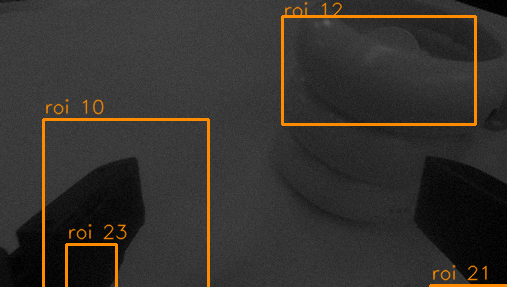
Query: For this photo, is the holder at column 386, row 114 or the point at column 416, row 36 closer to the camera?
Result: The holder at column 386, row 114.
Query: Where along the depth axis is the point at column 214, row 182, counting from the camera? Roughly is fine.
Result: 19 centimeters.
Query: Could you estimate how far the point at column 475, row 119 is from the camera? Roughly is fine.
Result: 12 centimeters.
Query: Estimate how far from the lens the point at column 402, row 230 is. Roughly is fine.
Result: 18 centimeters.
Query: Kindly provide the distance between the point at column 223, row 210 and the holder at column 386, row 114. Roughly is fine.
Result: 10 centimeters.
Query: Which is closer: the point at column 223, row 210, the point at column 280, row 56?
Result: The point at column 223, row 210.
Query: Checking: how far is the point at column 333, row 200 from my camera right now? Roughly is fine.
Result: 17 centimeters.
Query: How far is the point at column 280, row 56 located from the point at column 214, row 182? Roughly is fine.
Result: 18 centimeters.
